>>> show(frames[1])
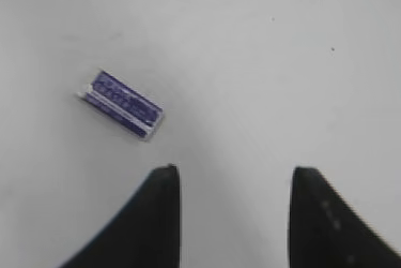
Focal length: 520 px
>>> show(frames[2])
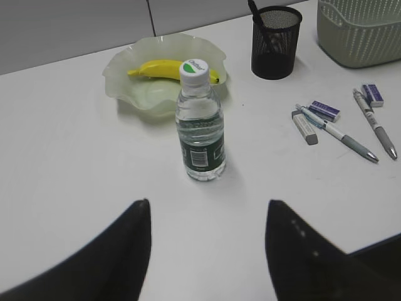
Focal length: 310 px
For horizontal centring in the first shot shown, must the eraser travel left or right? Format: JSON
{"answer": "right"}
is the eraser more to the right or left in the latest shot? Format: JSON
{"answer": "right"}
